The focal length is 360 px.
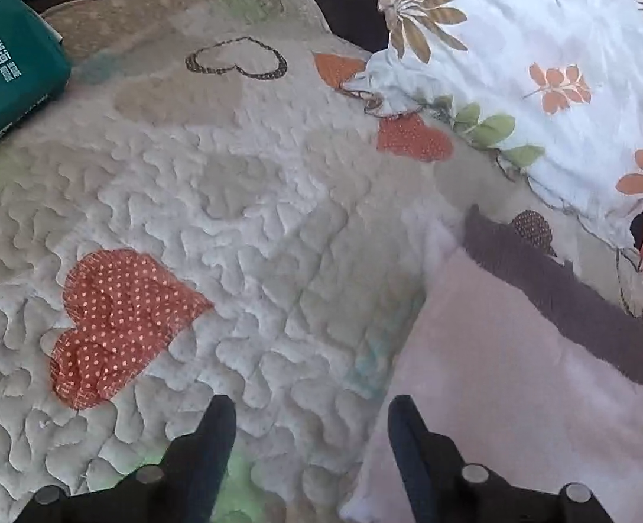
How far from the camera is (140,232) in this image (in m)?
0.200

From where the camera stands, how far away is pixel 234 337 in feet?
0.593

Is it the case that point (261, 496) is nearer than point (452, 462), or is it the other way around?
point (452, 462)

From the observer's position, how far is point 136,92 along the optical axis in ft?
0.896

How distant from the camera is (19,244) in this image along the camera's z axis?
16.4 cm

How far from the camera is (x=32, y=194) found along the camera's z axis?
0.185 m

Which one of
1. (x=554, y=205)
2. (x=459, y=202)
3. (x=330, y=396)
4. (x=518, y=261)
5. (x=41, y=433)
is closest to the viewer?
(x=41, y=433)

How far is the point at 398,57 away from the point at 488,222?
8.82 inches

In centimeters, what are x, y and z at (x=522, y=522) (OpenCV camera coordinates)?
(4.5, 5.4, 5.5)

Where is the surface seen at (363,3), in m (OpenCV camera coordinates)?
(0.065, -0.395, 0.449)

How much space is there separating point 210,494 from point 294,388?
0.101 meters

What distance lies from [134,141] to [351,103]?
0.216 m

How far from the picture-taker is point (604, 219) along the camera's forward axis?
368 millimetres

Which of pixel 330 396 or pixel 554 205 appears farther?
pixel 554 205

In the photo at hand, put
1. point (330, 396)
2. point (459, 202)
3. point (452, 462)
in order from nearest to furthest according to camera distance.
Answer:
point (452, 462) → point (330, 396) → point (459, 202)

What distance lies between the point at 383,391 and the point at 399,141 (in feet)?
0.802

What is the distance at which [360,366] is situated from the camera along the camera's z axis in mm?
198

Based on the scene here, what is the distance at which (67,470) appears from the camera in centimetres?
11.2

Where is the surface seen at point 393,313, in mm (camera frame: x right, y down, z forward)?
(46, 33, 227)

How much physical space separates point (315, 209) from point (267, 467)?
0.168 metres

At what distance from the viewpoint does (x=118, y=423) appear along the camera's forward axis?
133 mm

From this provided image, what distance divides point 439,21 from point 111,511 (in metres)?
0.477

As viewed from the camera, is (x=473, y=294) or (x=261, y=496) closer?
(x=261, y=496)
